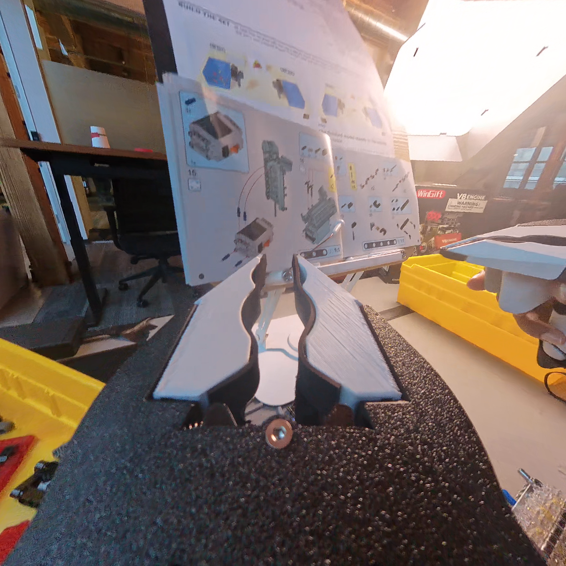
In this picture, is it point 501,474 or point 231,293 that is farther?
point 501,474

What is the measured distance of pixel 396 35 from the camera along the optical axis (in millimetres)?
2857

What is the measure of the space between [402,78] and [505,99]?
7.80 inches

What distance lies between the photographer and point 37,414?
0.211 m

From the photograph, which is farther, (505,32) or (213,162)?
(505,32)

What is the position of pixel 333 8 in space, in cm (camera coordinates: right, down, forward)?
(7.2, -39.1, 33.8)

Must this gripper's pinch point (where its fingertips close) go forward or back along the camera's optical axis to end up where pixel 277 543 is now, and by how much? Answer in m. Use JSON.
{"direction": "back", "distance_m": 0.114}

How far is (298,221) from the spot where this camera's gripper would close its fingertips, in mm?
85

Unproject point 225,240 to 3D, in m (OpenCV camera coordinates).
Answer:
(-0.043, -0.032, 0.176)

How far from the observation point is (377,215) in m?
0.312

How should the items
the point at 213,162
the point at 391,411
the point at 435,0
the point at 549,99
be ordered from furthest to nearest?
the point at 549,99 → the point at 435,0 → the point at 213,162 → the point at 391,411

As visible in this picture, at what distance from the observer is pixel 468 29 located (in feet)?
1.166

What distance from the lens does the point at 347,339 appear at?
80 millimetres

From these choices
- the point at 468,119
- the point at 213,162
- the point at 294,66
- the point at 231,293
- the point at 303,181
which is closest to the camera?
the point at 231,293

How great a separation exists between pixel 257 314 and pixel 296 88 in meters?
0.265

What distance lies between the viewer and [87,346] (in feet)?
1.156

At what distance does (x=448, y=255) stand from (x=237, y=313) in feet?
0.599

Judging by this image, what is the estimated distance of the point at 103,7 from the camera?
2.454 m

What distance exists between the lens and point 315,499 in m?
0.043

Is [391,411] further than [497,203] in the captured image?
No

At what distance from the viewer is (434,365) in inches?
14.26

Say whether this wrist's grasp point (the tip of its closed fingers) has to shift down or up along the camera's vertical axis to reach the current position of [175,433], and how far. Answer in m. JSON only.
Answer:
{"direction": "down", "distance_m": 0.049}

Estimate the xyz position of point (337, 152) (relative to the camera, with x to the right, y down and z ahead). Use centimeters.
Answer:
(6.3, -15.0, 27.3)

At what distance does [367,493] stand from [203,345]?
57 millimetres

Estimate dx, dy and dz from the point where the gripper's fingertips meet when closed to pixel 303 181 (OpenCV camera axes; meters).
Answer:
(0.019, -0.080, 0.068)

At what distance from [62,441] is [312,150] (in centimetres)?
34.7

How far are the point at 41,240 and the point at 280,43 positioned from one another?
2375mm
